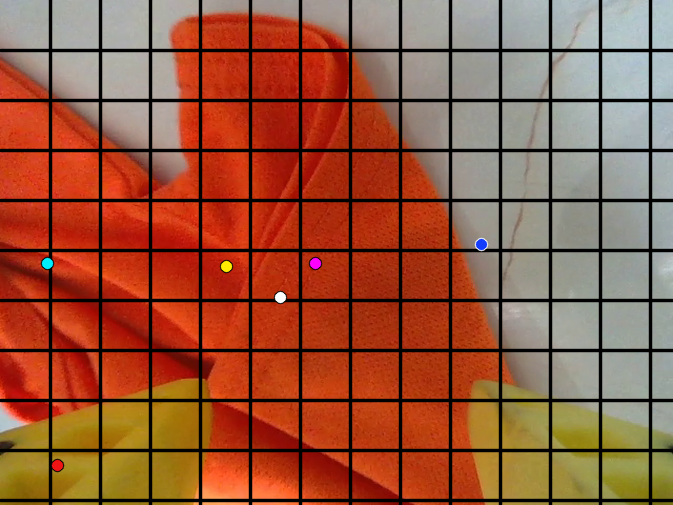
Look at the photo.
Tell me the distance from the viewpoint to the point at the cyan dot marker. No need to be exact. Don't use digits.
Sixteen centimetres.
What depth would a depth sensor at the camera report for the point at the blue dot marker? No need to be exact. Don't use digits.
Eleven centimetres.
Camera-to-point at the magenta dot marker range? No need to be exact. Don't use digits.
Eleven centimetres.
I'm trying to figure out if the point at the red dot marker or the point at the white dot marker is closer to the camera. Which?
The point at the red dot marker.
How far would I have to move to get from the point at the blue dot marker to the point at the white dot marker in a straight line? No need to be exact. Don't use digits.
Six centimetres.
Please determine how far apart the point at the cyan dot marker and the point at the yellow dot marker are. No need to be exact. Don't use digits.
Eight centimetres.
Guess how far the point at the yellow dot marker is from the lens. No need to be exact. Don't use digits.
Thirteen centimetres.
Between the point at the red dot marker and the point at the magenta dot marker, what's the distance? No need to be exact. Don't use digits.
Seven centimetres.
